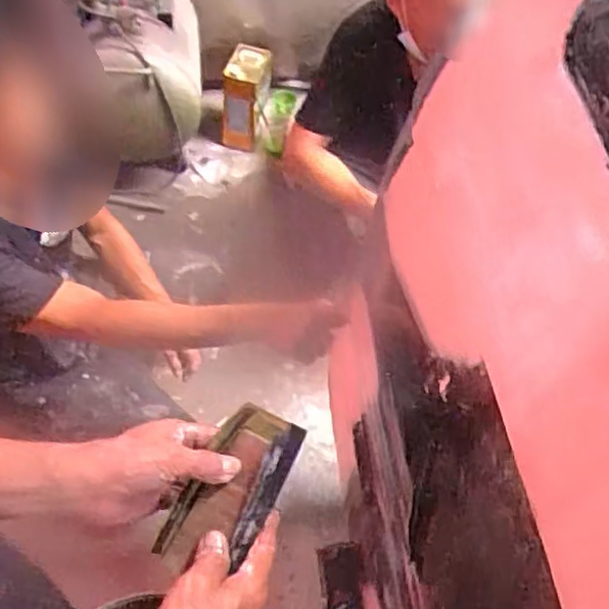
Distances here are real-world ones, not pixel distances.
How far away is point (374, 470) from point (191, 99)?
1.220 m

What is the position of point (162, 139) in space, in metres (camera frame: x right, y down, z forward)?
(-0.352, -0.409, 1.756)

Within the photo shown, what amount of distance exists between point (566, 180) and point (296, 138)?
3.576ft

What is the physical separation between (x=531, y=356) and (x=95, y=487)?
12.97 inches

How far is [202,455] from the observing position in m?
0.537

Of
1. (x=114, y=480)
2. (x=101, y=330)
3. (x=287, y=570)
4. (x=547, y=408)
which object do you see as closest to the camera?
(x=547, y=408)

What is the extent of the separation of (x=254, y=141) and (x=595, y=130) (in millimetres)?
1745

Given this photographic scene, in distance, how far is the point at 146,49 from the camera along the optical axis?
1.640 metres

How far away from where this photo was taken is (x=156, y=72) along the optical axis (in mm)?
1643

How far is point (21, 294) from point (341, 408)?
1.588 ft

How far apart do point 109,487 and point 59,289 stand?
54.1cm

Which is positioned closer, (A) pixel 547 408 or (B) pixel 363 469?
(A) pixel 547 408

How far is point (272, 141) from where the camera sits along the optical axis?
2103 mm

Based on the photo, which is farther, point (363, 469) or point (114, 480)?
point (363, 469)

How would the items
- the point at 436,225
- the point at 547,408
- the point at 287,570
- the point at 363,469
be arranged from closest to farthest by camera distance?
the point at 547,408 → the point at 436,225 → the point at 363,469 → the point at 287,570

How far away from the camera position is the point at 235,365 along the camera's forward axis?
5.610 feet

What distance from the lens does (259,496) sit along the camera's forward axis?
0.542 metres

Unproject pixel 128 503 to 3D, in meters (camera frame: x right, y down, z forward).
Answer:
(-0.134, 0.152, 0.521)

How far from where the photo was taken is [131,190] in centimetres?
203.7

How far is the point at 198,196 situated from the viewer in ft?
6.707

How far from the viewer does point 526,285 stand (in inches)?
18.61

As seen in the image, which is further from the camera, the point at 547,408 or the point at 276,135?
the point at 276,135

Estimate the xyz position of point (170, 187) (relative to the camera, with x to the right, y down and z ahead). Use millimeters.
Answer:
(-388, -337, 2032)
